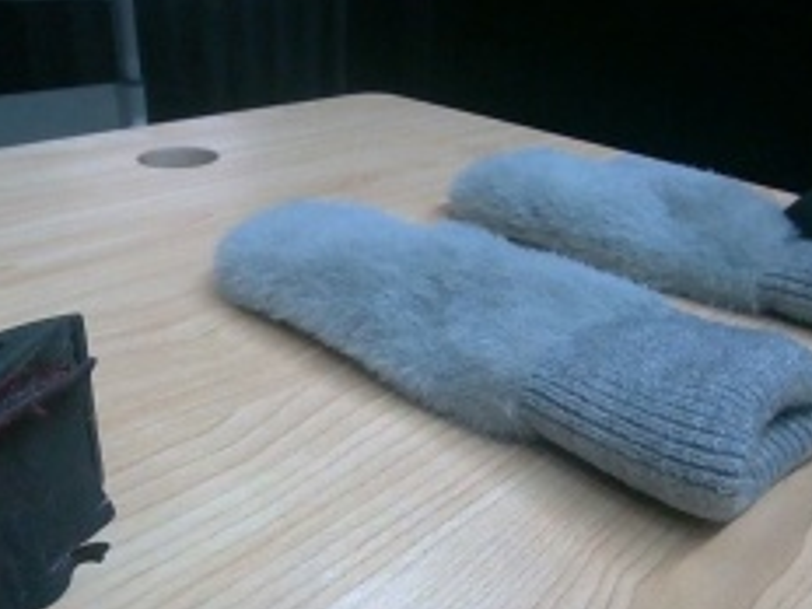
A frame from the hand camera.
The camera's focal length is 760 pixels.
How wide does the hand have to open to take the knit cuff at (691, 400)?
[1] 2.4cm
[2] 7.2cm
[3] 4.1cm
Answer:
[2]
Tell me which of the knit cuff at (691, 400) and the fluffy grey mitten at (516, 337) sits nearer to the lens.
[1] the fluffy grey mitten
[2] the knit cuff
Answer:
[2]
